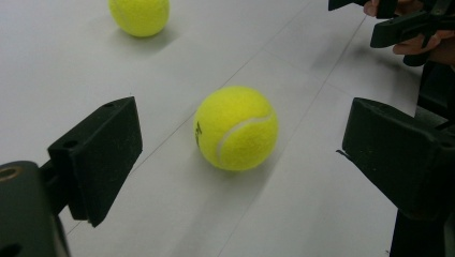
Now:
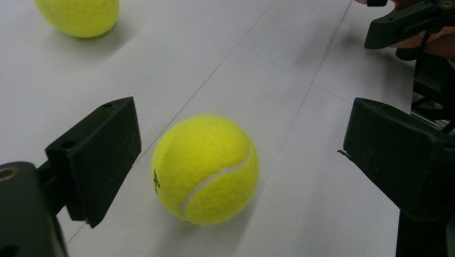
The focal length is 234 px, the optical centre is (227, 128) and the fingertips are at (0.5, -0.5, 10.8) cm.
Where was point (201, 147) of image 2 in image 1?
[235, 102]
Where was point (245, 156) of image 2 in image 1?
[268, 114]
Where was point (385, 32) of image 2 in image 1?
[387, 34]
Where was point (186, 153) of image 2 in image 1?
[224, 105]
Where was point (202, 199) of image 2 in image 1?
[234, 140]
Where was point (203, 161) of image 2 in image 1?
[237, 111]
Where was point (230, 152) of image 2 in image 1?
[257, 107]
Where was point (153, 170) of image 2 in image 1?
[197, 122]
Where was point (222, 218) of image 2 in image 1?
[248, 161]
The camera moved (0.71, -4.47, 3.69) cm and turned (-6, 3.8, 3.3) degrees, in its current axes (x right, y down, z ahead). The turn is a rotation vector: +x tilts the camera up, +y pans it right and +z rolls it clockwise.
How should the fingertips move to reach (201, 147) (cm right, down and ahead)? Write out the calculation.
Same point in image 1: (235, 102)
Lens distortion: small
Without the rotation = (235, 102) rotated by (6, -3.8, -3.3) degrees = (217, 77)
Shift in y = 77 - 147 = -70 px
Pixels from centre = 77 - 128 = -51 px
Depth = (focal length * move down - pixels from centre * move ahead) / shift = (234 * (-4.47) - (-51) * 3.69) / (-70) = (-1045.98 - (-188.19)) / (-70) = -857.79 / (-70) = 12.3 cm
Right of the camera = (x - centre x) * depth / focal length = (201 - 227) * 12.3 / 234 = -1.4 cm
Down from the camera = (y - centre y) * depth / focal length = (147 - 128) * 12.3 / 234 = 1.0 cm
From the fingertips = (right, down, depth) - fingertips = (-1.4, 1.0, 12.3) - (0.5, -0.5, 10.8) = (-1.9, 1.5, 1.5) cm
Would closing now pinch that exact spot? no
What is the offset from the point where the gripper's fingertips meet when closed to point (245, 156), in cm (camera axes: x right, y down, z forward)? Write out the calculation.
Same point in image 1: (268, 114)
Lens distortion: small
Without the rotation = (268, 114) rotated by (6, -3.8, -3.3) degrees = (251, 88)
Shift in y = 88 - 156 = -68 px
Pixels from centre = 88 - 128 = -40 px
Depth = (focal length * move down - pixels from centre * move ahead) / shift = (234 * (-4.47) - (-40) * 3.69) / (-68) = (-1045.98 - (-147.6)) / (-68) = -898.38 / (-68) = 13.2 cm
Right of the camera = (x - centre x) * depth / focal length = (245 - 227) * 13.2 / 234 = 1.0 cm
Down from the camera = (y - centre y) * depth / focal length = (156 - 128) * 13.2 / 234 = 1.6 cm
From the fingertips = (right, down, depth) - fingertips = (1.0, 1.6, 13.2) - (0.5, -0.5, 10.8) = (0.5, 2.1, 2.4) cm
Would closing now pinch that exact spot? no
